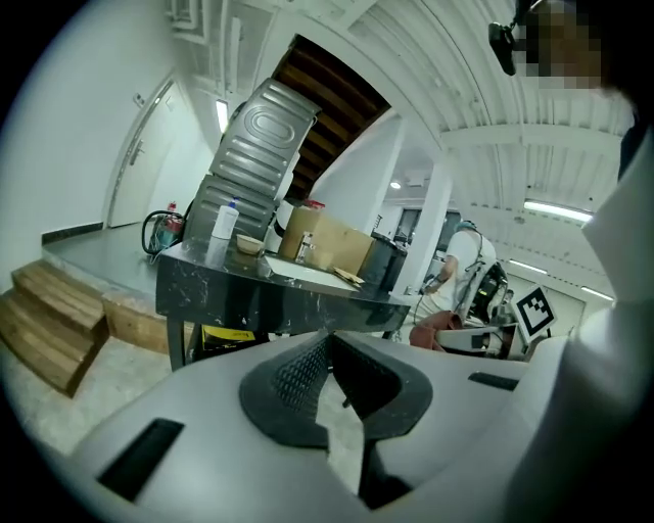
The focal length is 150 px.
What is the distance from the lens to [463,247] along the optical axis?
2.816 ft

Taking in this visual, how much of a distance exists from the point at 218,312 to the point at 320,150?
2397 millimetres

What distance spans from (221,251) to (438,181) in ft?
8.087

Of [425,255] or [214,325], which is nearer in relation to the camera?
[214,325]

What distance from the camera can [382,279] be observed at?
1943mm

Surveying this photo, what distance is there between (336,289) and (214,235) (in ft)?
1.903

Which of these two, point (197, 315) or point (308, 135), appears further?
point (308, 135)

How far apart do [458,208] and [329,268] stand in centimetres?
313.4

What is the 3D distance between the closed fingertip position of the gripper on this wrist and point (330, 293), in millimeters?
367

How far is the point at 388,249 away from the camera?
1824 mm

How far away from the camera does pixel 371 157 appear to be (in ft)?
5.230

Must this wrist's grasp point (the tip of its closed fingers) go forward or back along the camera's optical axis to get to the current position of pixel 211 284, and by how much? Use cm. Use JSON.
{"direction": "forward", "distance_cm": 18.3}

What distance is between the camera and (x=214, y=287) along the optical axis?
29.8 centimetres

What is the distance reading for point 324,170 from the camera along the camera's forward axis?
7.313 feet

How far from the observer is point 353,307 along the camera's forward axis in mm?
531

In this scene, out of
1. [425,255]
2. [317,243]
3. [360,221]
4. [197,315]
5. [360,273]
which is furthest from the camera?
[425,255]

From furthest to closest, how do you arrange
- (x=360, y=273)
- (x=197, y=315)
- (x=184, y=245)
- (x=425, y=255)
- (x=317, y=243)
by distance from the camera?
(x=425, y=255), (x=360, y=273), (x=317, y=243), (x=184, y=245), (x=197, y=315)

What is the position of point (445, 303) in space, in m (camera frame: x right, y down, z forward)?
(0.800, 0.309, 0.885)

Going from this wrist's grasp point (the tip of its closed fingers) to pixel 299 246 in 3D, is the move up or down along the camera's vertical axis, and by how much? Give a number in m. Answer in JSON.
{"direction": "up", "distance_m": 0.122}

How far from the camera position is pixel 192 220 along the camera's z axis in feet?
2.525

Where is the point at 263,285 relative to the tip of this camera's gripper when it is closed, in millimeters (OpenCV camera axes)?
(-165, 12, 246)

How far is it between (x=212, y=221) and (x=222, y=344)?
733 millimetres

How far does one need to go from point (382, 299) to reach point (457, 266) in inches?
26.24

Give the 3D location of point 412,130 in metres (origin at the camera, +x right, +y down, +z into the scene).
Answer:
(1.011, -1.545, 1.392)

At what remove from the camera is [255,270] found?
413 millimetres

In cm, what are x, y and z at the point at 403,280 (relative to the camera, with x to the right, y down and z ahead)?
(95.1, 27.4, 182.9)

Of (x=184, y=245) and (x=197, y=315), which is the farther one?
(x=184, y=245)
